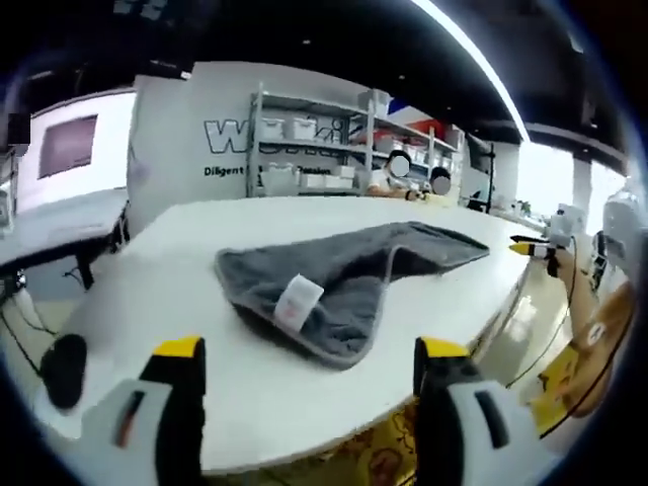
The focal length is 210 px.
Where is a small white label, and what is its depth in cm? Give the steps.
Location: (302, 294)
Endpoints: (282, 325), (310, 280)
Span in the image = sqrt((310 - 282)^2 + (325 - 280)^2) = 53 px
Real span ≈ 4.9 cm
Depth = focal length * real span / span in the image = 210 * 4.9 / 53 = 19.4 cm
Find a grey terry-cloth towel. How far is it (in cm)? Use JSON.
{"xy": [354, 265], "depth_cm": 32.5}
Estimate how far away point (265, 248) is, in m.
0.410
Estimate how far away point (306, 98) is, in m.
2.088
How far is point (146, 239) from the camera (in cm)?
44.9
